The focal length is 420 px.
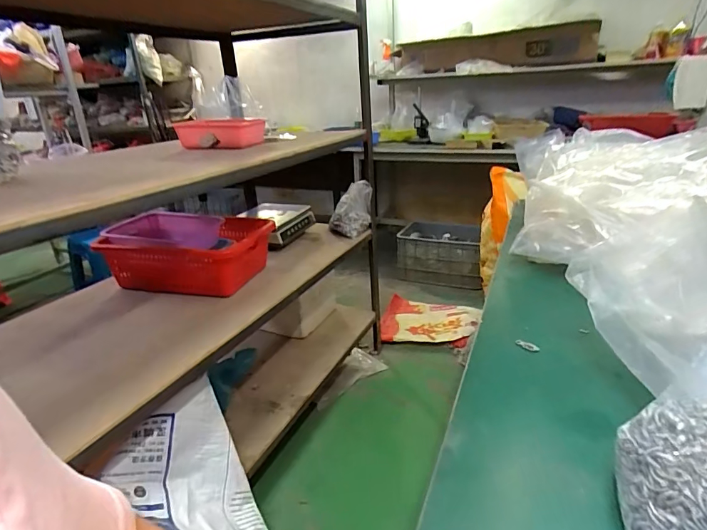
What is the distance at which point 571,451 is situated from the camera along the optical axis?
18.56 inches

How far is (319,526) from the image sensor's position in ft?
3.873

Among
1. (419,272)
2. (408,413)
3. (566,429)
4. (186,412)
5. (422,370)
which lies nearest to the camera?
(566,429)

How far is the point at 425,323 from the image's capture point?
203.3 centimetres

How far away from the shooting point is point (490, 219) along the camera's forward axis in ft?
5.228

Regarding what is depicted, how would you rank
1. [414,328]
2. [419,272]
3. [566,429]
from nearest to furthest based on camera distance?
[566,429]
[414,328]
[419,272]

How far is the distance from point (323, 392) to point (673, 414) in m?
1.444

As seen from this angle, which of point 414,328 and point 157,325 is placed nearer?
point 157,325

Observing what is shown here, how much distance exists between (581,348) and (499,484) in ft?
1.055

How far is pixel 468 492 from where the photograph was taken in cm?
43.5

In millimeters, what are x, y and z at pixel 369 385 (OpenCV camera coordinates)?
(66, 494, 1708)

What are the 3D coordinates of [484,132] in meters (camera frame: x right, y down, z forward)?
(0.765, -0.773, 2.443)

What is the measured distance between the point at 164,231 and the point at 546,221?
122.9 centimetres

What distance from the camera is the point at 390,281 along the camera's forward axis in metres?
2.491

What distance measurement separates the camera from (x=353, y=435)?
4.717 ft

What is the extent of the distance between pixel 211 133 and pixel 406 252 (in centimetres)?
136.0

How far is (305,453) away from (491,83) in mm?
2382

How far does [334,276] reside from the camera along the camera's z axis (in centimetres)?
269.3

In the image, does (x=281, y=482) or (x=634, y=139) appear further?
(x=281, y=482)

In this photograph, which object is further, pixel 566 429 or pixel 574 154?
pixel 574 154

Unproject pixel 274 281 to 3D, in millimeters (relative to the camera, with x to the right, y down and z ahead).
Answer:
(-237, 48, 1245)

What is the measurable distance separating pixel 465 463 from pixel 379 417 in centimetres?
112.2

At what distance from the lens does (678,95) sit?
3.605 ft
